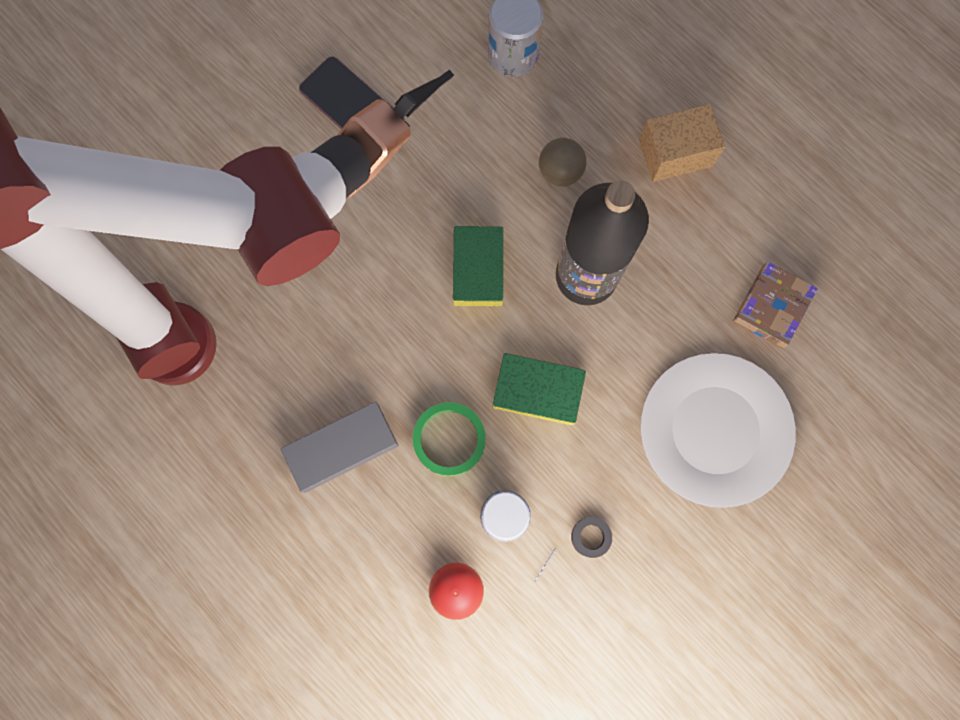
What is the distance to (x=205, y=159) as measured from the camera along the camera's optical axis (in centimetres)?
129.4

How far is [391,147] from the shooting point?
88.2 centimetres

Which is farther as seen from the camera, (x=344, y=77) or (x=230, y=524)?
(x=344, y=77)

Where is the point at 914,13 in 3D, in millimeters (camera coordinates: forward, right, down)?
(1337, 643, -512)

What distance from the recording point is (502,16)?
121.5 centimetres

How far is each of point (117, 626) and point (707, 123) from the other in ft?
3.380

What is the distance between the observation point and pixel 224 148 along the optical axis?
1297 mm

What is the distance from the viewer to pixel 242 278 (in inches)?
49.67

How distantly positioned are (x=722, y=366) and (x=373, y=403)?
18.64 inches

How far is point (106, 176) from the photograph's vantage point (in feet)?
2.323

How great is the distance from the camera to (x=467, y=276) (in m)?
1.228

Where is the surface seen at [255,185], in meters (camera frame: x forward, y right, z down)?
(0.771, -0.192, -0.149)

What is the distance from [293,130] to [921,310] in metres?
0.921

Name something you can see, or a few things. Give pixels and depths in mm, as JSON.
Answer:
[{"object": "sponge", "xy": [478, 265], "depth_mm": 1231}, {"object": "ball", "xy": [562, 162], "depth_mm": 1226}]

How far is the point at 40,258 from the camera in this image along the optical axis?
0.787 m

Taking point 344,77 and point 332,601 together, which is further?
point 344,77

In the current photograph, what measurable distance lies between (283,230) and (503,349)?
0.528 metres
